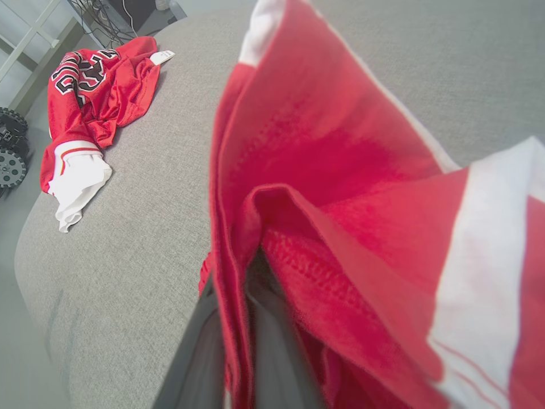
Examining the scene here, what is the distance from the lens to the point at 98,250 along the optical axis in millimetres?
252

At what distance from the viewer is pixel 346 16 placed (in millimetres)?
256

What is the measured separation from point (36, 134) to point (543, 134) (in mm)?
1917

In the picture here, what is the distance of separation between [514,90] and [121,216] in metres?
0.297

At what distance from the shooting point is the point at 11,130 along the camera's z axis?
4.274ft

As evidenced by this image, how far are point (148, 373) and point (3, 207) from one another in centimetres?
162.1

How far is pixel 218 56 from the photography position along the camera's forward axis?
313 mm

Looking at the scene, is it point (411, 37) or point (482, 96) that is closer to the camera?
point (482, 96)

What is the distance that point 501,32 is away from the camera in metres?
0.185

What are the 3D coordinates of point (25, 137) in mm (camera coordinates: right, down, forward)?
(-1363, -381, 1391)

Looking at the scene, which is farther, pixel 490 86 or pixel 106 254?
pixel 106 254

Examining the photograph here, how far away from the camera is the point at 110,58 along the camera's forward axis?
1.192 feet

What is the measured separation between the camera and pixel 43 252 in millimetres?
313

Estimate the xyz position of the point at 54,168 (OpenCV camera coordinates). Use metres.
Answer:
(-0.292, -0.049, 0.342)

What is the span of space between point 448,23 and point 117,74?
333 mm

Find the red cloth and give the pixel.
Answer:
[328,171]

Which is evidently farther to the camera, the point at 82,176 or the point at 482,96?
the point at 82,176

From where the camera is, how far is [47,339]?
25.5 centimetres
